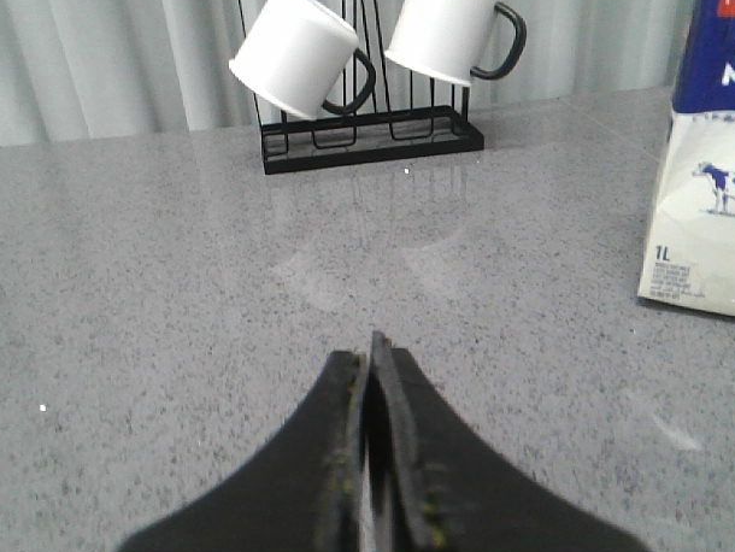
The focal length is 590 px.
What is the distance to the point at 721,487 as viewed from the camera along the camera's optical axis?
0.790ft

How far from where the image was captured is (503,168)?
1.813 feet

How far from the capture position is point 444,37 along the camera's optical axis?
507 mm

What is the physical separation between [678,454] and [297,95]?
15.58 inches

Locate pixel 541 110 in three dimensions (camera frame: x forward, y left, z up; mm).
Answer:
(700, -208, 198)

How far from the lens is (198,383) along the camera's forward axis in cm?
31.7

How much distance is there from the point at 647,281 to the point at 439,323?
12.1 centimetres

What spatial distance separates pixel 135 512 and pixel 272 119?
54.1 cm

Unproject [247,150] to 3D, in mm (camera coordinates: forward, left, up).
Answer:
(647, 132, 139)

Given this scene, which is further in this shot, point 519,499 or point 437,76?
point 437,76

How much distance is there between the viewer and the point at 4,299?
407 millimetres

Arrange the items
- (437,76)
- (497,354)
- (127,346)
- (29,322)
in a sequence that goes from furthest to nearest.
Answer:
(437,76)
(29,322)
(127,346)
(497,354)

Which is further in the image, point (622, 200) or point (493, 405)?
point (622, 200)

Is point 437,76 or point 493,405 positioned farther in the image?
point 437,76

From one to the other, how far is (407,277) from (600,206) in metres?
0.18

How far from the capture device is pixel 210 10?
0.67 meters

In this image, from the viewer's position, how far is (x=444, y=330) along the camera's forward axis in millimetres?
342

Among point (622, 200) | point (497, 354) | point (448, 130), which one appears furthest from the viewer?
point (448, 130)

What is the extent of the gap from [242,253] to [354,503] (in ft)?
1.25

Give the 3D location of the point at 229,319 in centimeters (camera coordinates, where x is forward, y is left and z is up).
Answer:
(36.7, 8.5, -2.7)

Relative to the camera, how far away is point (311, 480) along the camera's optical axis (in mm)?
71

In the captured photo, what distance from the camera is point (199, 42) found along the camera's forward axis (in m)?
0.68

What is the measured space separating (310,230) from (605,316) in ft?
0.74
